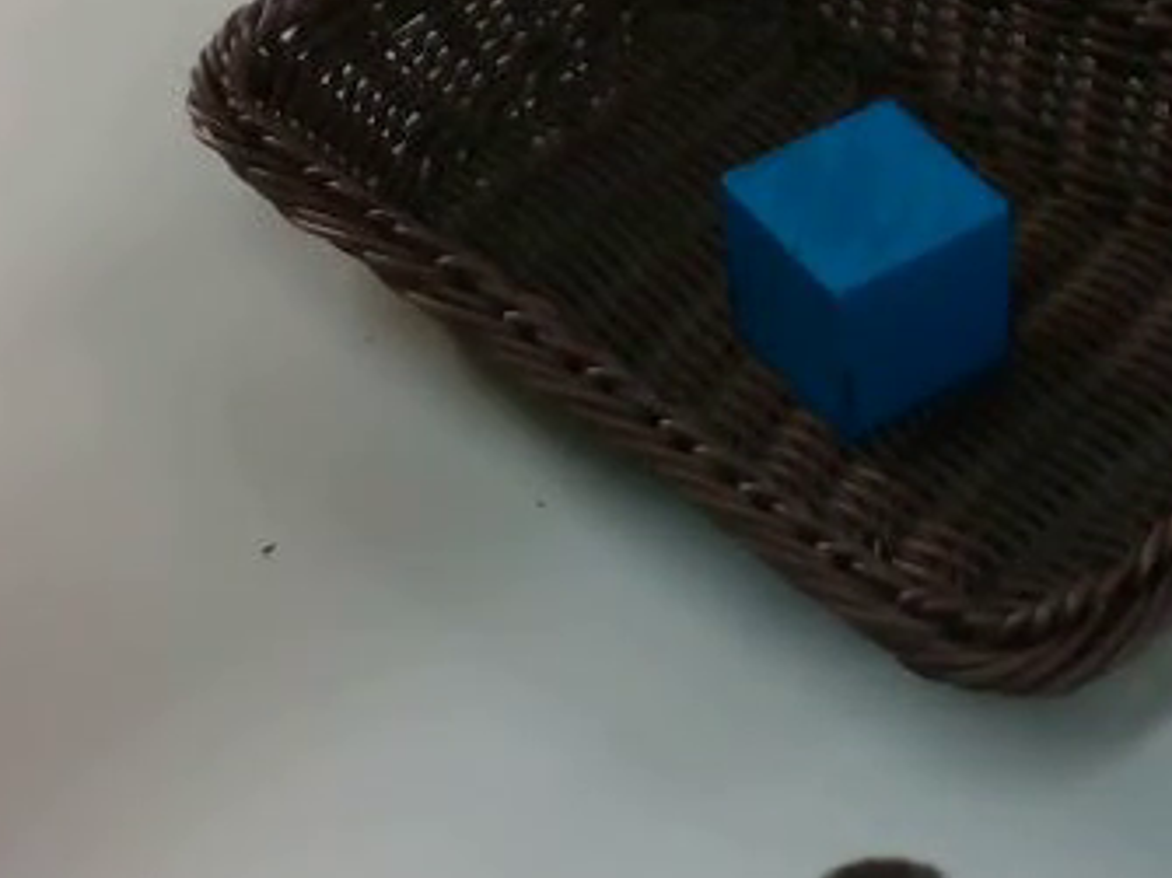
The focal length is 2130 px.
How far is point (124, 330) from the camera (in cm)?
56.0
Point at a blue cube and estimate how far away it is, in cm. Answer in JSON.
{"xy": [869, 267], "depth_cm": 47.2}
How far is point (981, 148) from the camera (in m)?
0.571
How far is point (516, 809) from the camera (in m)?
0.457
